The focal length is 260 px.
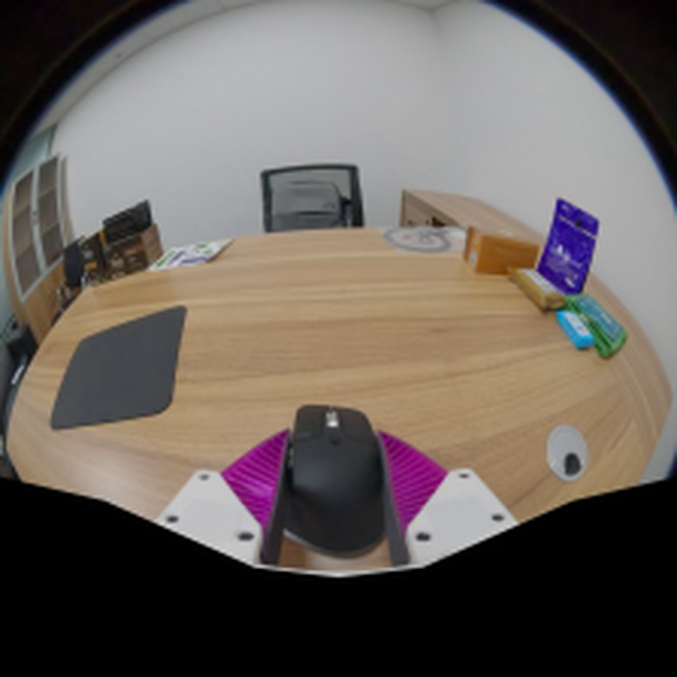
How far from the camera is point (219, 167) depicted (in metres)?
1.353

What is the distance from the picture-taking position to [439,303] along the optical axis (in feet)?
1.171

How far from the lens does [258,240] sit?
58.1 centimetres

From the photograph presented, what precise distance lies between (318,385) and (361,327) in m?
0.099

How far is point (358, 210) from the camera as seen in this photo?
1.016 meters

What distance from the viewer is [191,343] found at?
0.297 meters

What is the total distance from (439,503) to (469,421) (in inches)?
6.05

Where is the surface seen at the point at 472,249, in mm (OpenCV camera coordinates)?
(262, -172, 449)

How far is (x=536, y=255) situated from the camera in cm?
41.1

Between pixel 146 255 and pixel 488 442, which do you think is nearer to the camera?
pixel 488 442

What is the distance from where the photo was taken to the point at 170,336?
0.995 ft

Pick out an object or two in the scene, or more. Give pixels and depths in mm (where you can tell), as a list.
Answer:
- dark mouse mat (119, 370): 253 mm
- wooden table (303, 318): 331 mm
- purple box (569, 243)
- black mouse (333, 479): 118 mm
- green packet (587, 321)
- light wooden cabinet (469, 225)

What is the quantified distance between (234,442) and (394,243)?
495mm

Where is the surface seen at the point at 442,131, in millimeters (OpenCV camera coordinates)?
(706, -1402, 1267)

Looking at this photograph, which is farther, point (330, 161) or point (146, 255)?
point (330, 161)

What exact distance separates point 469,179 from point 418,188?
39.0cm

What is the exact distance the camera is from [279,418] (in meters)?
0.220

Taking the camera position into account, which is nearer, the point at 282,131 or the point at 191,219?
the point at 282,131
